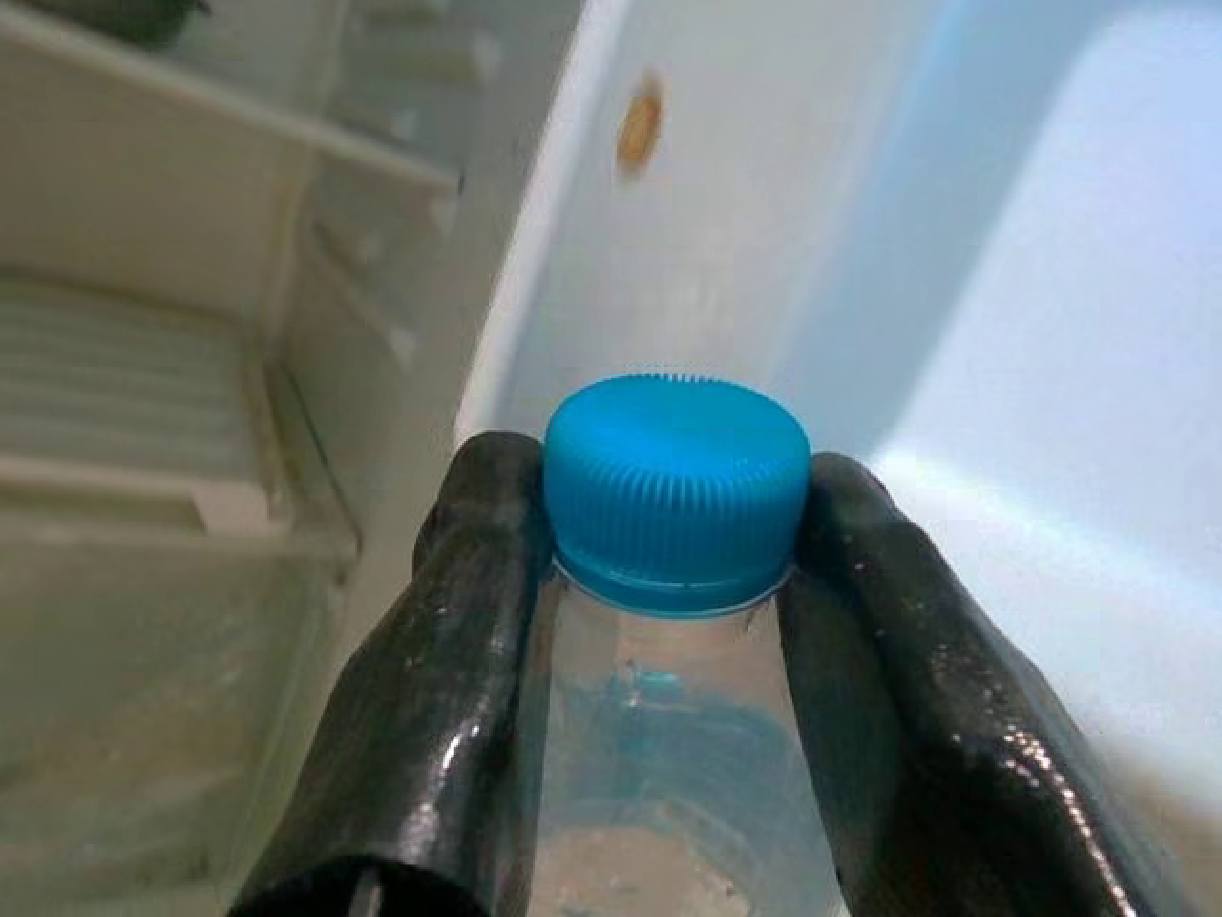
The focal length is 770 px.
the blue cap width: 2.8 cm
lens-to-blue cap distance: 7.6 cm
